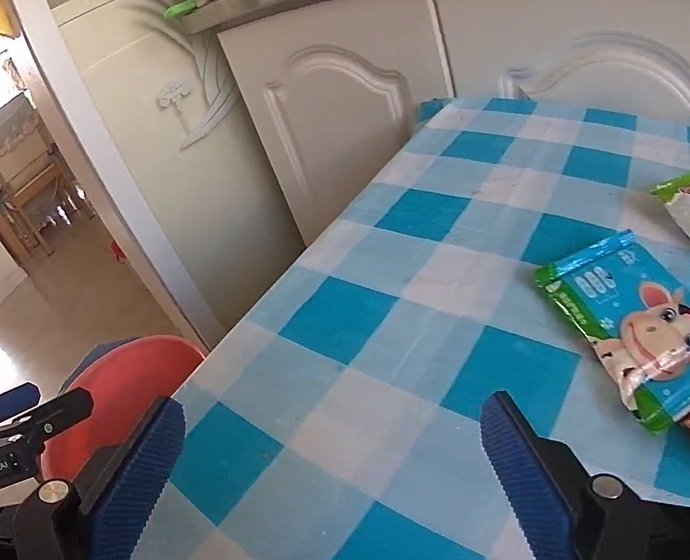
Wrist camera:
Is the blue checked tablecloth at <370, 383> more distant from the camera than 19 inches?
No

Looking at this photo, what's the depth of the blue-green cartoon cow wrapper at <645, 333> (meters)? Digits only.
0.179

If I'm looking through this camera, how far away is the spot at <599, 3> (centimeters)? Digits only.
30.7

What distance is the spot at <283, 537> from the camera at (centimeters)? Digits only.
17.2

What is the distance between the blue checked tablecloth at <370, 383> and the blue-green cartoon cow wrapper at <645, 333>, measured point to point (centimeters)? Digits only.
14.7

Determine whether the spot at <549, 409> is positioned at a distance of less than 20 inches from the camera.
Yes

